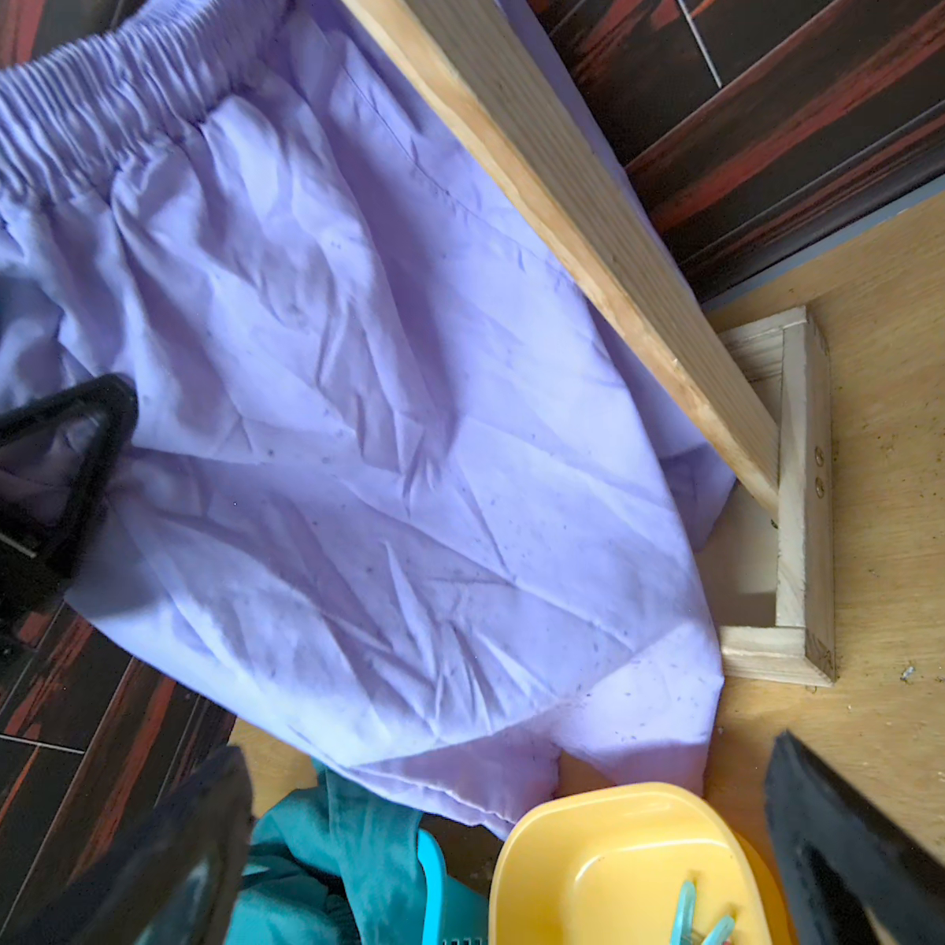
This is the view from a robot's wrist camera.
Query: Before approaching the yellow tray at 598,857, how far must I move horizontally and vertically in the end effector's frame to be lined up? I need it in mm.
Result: Right 65 millimeters; down 275 millimeters.
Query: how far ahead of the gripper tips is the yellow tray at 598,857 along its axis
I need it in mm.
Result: About 139 millimeters.
